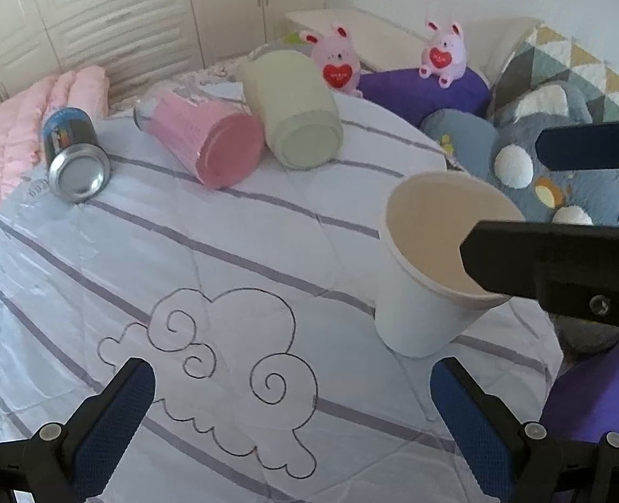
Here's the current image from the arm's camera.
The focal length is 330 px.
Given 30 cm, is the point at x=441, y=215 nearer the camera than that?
Yes
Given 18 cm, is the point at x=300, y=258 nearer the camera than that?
No
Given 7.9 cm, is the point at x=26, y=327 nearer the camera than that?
No
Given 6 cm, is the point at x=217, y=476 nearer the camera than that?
No
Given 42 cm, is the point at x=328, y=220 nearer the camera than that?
Yes
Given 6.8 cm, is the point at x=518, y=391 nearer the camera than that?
No
